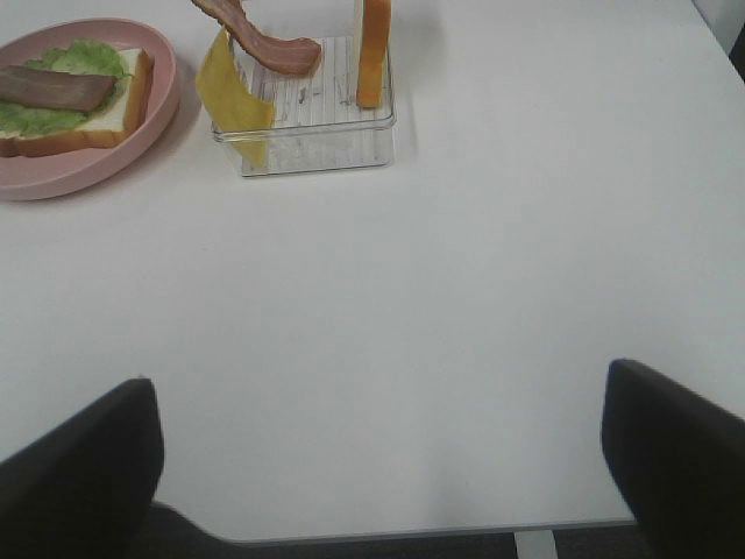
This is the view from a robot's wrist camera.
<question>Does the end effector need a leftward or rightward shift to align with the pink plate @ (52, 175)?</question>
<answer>Left, I think.</answer>
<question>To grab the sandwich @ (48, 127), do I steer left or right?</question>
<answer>I'd say left.</answer>
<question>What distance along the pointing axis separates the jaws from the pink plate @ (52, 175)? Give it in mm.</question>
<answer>359 mm more.</answer>
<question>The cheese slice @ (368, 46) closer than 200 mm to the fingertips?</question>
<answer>no</answer>
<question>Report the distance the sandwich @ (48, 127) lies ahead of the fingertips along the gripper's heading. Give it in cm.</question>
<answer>37.5 cm ahead.</answer>
